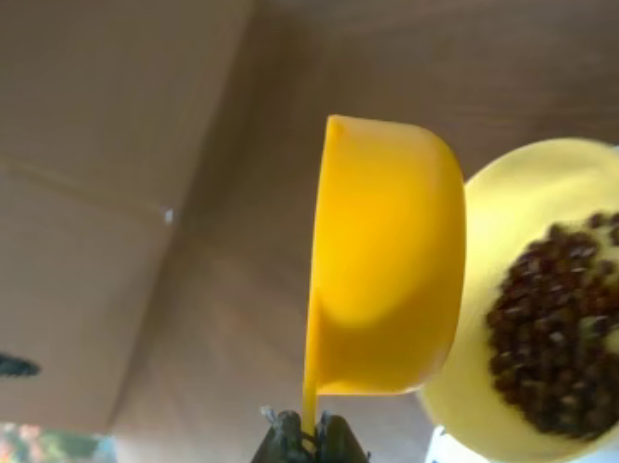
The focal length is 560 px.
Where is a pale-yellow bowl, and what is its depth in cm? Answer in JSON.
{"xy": [568, 178], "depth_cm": 21.6}
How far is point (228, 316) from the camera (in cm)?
64.0
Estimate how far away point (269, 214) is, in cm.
62.4
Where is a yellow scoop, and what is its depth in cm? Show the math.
Pixel: (389, 204)
Opposite edges: (378, 394), (398, 124)
Span in pixels = √((398 - 378)² + (394 - 124)²) = 271 px
Physical span ≈ 5.5 cm
Depth = focal length × physical span / span in pixels = 560 × 5.5 / 271 = 11.4 cm
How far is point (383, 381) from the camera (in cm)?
10.5
